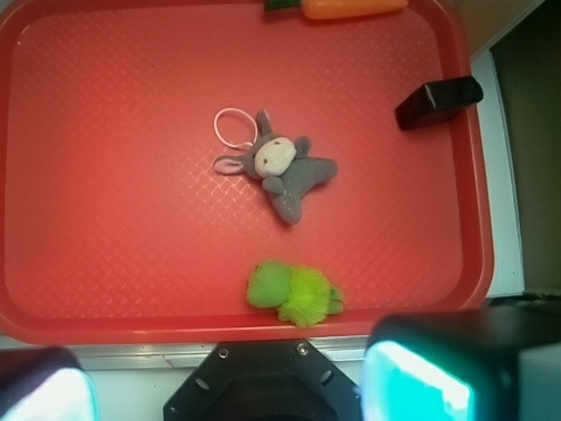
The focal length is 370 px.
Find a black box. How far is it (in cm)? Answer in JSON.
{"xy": [438, 103], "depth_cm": 26.8}
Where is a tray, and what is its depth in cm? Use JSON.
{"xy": [119, 189], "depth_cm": 30.0}
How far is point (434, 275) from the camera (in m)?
0.298
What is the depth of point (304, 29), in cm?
31.6
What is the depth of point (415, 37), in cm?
31.8
